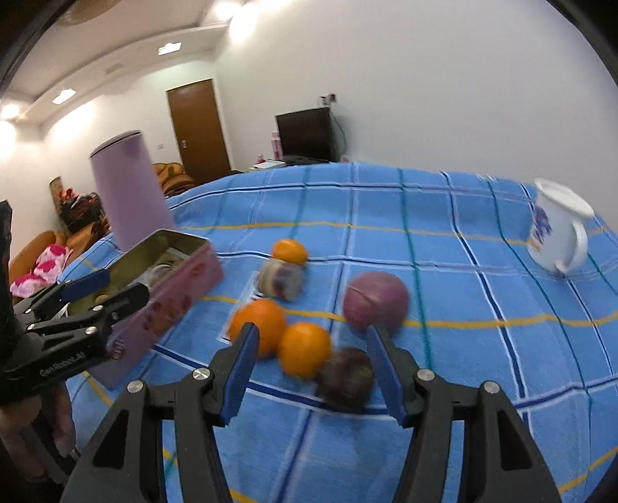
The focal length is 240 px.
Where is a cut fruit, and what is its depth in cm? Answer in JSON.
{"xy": [280, 281], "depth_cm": 20.3}
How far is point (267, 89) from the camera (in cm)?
205.8
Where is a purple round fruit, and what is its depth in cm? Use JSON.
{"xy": [377, 302], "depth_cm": 14.8}
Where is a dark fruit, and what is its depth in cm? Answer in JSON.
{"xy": [346, 377], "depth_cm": 12.5}
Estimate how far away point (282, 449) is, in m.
0.111
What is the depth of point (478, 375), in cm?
12.5
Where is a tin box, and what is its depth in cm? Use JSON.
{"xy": [182, 286], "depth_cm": 21.4}
